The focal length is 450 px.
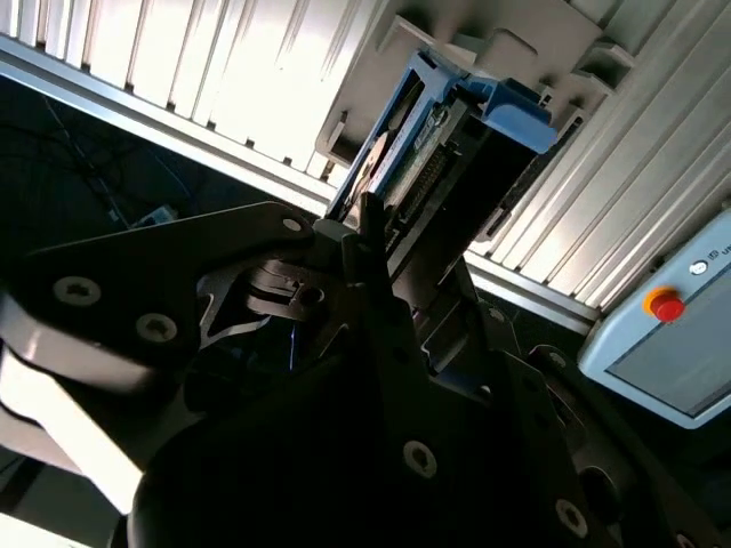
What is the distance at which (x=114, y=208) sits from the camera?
1.359 meters

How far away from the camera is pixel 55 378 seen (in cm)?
6.6

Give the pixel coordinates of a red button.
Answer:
[663, 304]

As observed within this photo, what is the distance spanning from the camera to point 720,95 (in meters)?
0.414

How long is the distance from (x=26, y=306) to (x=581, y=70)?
44.1 cm

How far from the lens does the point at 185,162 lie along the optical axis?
1.297 metres

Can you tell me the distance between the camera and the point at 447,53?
0.391m

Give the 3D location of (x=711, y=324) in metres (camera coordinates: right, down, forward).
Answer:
(0.392, 0.060, 0.505)

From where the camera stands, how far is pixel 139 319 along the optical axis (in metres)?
0.071

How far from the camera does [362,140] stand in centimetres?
43.0

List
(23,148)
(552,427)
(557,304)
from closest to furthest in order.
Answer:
(552,427), (557,304), (23,148)

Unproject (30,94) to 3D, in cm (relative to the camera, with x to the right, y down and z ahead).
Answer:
(-90.1, -48.0, 120.7)

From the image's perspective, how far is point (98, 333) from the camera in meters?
0.065

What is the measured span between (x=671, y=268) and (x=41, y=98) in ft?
4.862

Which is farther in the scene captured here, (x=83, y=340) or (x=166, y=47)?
(x=166, y=47)

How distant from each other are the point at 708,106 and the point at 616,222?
0.425ft

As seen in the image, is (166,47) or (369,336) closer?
(369,336)

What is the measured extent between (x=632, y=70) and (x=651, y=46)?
57 mm

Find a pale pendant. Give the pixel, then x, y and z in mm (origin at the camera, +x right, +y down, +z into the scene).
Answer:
(674, 344), at (360, 84, 518)
